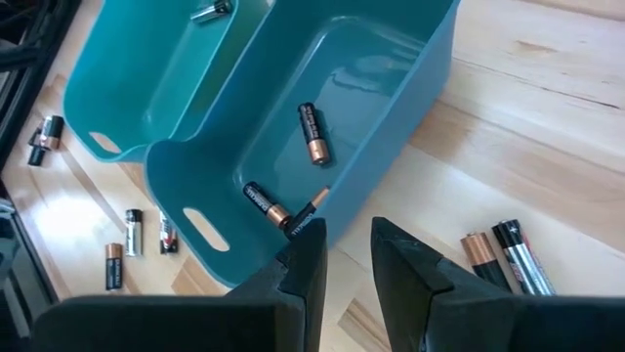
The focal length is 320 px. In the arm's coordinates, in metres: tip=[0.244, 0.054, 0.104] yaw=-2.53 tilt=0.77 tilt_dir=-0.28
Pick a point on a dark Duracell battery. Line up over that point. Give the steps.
Dark Duracell battery: pixel (271, 209)
Spot straight below the gripper: (422, 240)
Error right in the picture ≈ -0.105 m
Error up in the picture ≈ 0.024 m
Picture right, in the arm's axes = (cos(yaw), sin(yaw)) = (cos(-2.53), sin(-2.53)) = (-0.819, -0.574)
Picture up, in the arm's axes = (-sin(yaw), cos(yaw)) = (0.574, -0.819)
Move = error right × picture right + error up × picture up = -0.105 × (-0.819, -0.574) + 0.024 × (0.574, -0.819) = (0.100, 0.041) m
Goal = tip + move = (0.244, 0.054) + (0.100, 0.041) = (0.344, 0.095) m
Distance to move = √(0.100² + 0.041²) = 0.108 m
Lined up already (within 0.02 m)? 0.108 ≥ 0.02, so no
